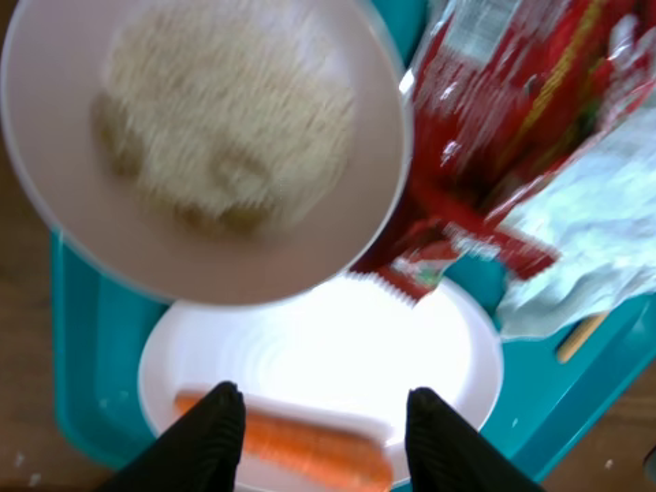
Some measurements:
Find the offset of the rice at column 223, row 108 from the fingertip point, expressed in the gripper frame. Measure in millimeters. Number only. Positive means right and down and forward.
-36, -47, 93
How far from the tips of my gripper is the small white bowl at column 186, row 267, in millimeters? Number only.
95
To get my fingers lined up with the plate at column 327, row 354, which way and how far do I move sideways, in millimeters? Number only. Count right as positive.
1
the depth at the plate at column 327, row 354, in millimeters? Number only.
240
